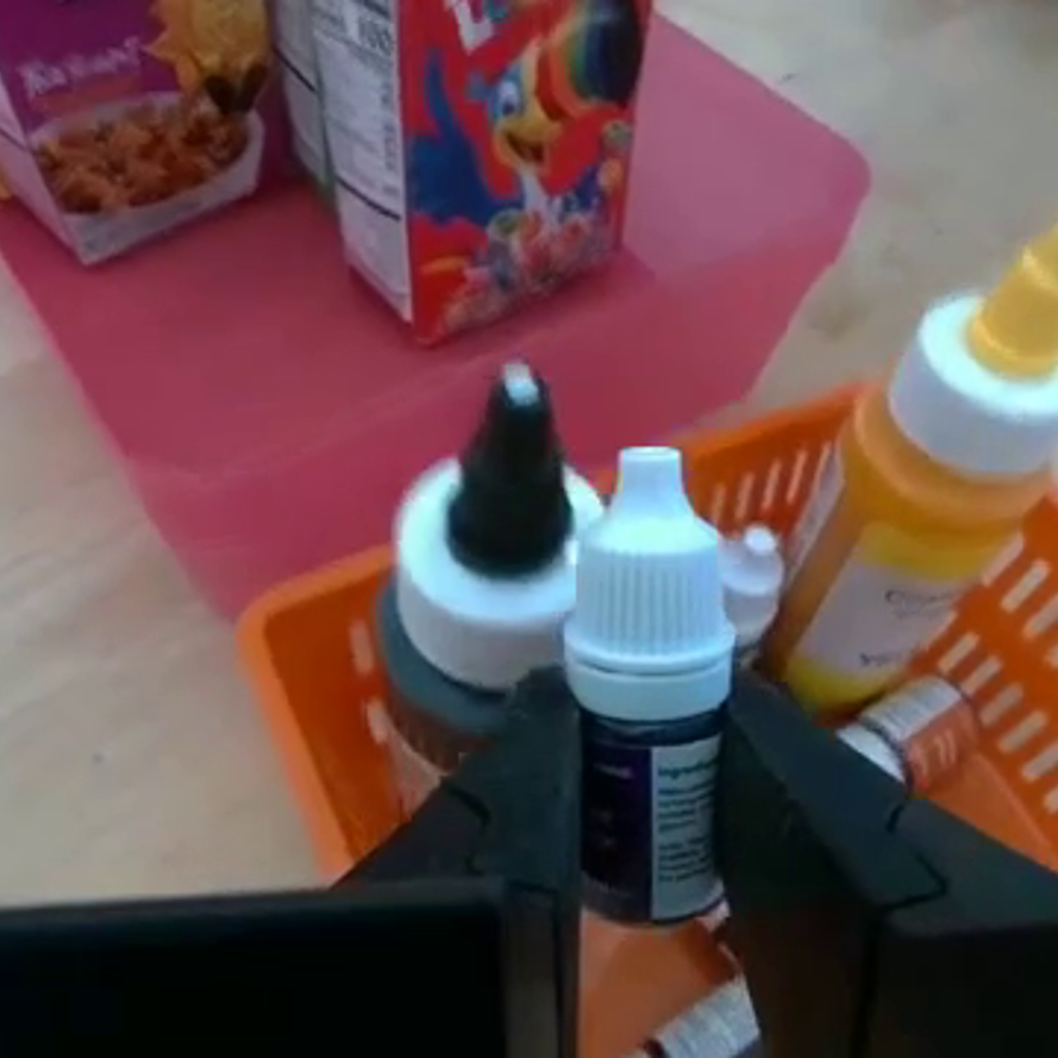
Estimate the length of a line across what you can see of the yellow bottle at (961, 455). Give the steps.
Physical size: about 3.2 cm
Endpoints: (864, 394), (1036, 502)
Apparent size = sqrt((1036 - 864)^2 + (502 - 394)^2) = 203 px
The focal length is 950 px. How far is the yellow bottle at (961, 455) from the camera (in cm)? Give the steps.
Distance = focal length * physical size / apparent size = 950 * 3.2 / 203 = 15.0 cm
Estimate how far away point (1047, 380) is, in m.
0.138
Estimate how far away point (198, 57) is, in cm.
25.8
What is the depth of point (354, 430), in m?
0.167
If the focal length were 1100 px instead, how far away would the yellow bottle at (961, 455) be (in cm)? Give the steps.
Distance = focal length * physical size / apparent size = 1100 * 3.2 / 203 = 17.3 cm
